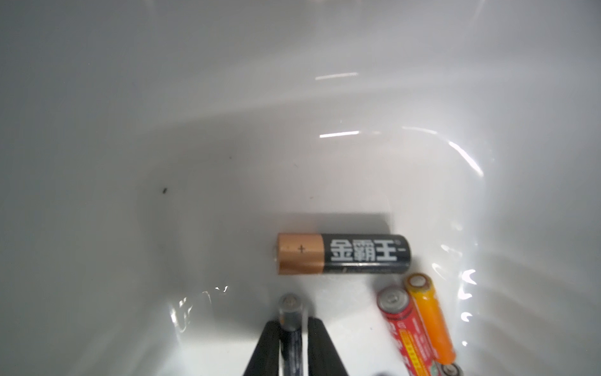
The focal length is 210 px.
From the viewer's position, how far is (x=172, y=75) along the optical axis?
0.207ft

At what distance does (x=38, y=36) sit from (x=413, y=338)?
0.155 meters

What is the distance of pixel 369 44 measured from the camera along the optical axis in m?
0.066

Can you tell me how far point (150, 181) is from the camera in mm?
70

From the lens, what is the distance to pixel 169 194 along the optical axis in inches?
2.82

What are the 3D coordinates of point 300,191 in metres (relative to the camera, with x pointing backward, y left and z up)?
(-0.076, 0.000, -0.001)

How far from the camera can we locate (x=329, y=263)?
0.074 m

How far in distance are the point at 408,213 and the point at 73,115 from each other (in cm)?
11.4

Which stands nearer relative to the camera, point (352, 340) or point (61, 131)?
point (61, 131)

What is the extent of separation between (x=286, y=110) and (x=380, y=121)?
31 mm

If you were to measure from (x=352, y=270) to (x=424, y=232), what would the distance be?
0.034m

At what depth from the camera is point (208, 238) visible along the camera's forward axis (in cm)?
7.7

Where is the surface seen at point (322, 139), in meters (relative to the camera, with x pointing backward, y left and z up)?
(-0.072, -0.007, 0.014)

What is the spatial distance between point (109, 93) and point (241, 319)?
0.087m

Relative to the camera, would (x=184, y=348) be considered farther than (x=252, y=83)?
Yes

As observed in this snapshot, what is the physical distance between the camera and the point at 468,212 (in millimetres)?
84

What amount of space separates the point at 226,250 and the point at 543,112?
117 mm

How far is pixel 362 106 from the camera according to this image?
0.069 meters

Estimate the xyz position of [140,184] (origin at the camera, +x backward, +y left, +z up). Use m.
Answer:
(-0.070, 0.053, 0.001)

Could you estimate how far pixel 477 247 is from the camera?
0.089m
